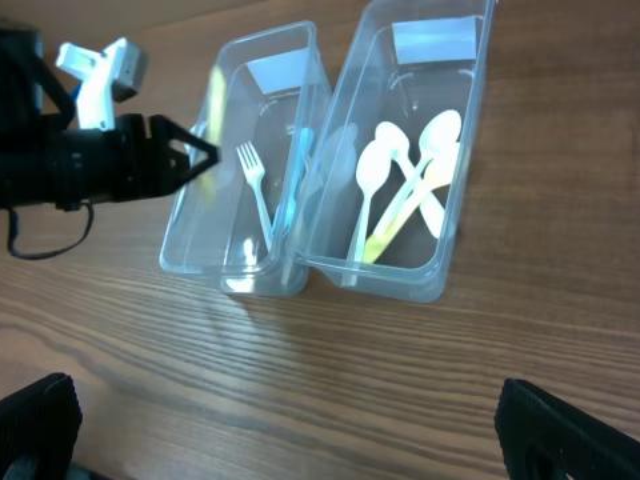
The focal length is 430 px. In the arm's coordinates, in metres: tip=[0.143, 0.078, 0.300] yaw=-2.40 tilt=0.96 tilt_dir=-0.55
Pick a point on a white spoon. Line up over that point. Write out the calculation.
White spoon: at (390, 135)
Where the gripper would land: (429, 445)
Offset right in the picture ≈ 0.002 m
Offset up in the picture ≈ 0.316 m
Picture right, in the arm's axes = (cos(yaw), sin(yaw)) = (cos(-2.40), sin(-2.40)) = (-0.737, -0.675)
Picture up, in the arm's axes = (-sin(yaw), cos(yaw)) = (0.675, -0.737)
Move = offset right · picture right + offset up · picture up = 0.002 · (-0.737, -0.675) + 0.316 · (0.675, -0.737) = (0.212, -0.234) m
New position = tip + move = (0.143, 0.078) + (0.212, -0.234) = (0.355, -0.156) m
Distance to move = √(0.212² + (-0.234)²) = 0.316 m
Lined up already (within 0.02 m)? 0.316 ≥ 0.02, so no
